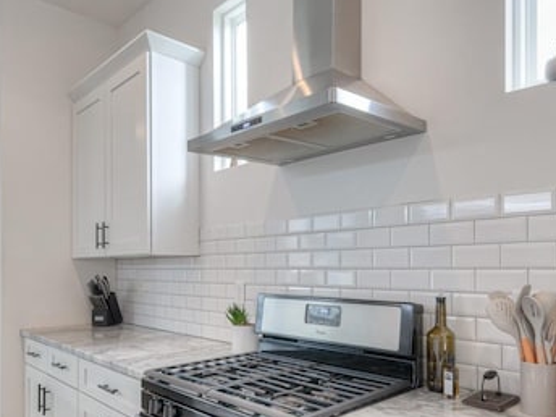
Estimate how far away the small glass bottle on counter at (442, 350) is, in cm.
148.0
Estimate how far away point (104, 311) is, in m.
3.097
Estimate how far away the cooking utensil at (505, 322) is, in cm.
128.5
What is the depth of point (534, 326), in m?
1.245
